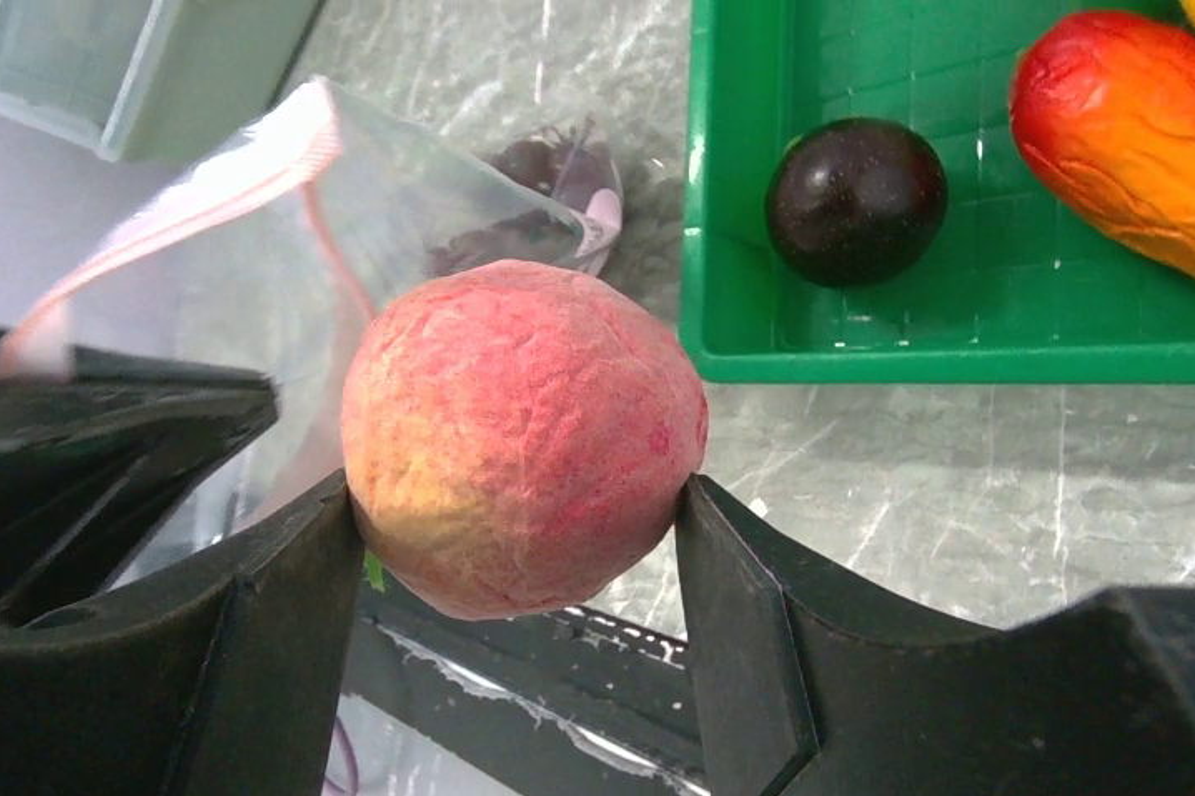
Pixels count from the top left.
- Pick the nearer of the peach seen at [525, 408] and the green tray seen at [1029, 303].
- The peach.
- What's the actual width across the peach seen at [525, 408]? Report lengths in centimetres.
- 6.8 centimetres.
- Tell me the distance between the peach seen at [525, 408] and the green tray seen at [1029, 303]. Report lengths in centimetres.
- 24.1 centimetres.
